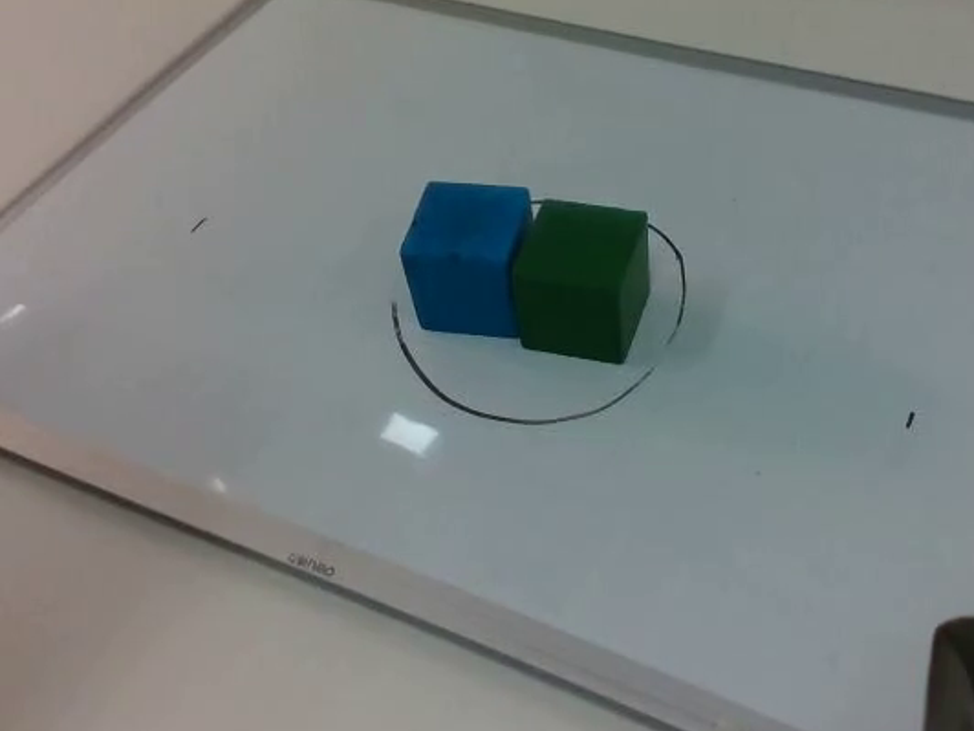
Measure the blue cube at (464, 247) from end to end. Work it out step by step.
Real size ≈ 6.8 cm
Endpoints: (456, 333), (470, 185)
Size in pixels = √((470 - 456)² + (333 - 185)²) = 149 px
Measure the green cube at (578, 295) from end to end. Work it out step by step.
Real size ≈ 6.7 cm
Endpoints: (570, 354), (591, 205)
Size in pixels = √((591 - 570)² + (354 - 205)²) = 150 px
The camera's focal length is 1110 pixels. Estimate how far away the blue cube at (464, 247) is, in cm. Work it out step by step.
Distance = focal length · real size / size in pixels = 1110 · 6.8 / 149 = 50.7 cm
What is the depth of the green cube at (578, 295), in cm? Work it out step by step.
Distance = focal length · real size / size in pixels = 1110 · 6.7 / 150 = 49.6 cm
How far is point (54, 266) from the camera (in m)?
0.582
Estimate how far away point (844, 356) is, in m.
0.494
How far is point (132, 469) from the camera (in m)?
0.485
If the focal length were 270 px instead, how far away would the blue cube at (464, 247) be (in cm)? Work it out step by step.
Distance = focal length · real size / size in pixels = 270 · 6.8 / 149 = 12.3 cm
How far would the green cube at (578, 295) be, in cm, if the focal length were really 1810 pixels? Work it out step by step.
Distance = focal length · real size / size in pixels = 1810 · 6.7 / 150 = 80.8 cm
